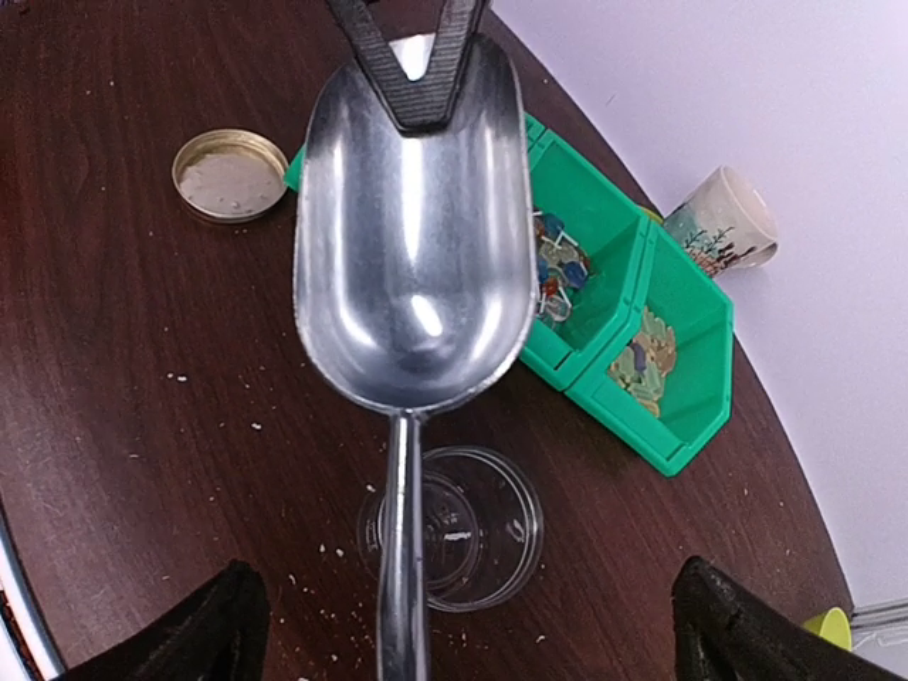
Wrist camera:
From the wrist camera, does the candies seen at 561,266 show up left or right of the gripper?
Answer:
Right.
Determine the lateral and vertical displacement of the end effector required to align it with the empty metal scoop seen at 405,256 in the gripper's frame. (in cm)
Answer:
1.7 centimeters left; 5.5 centimeters up.
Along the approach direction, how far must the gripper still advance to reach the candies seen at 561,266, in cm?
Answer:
33.2 centimeters.
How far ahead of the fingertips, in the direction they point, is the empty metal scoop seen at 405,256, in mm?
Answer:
66 millimeters.
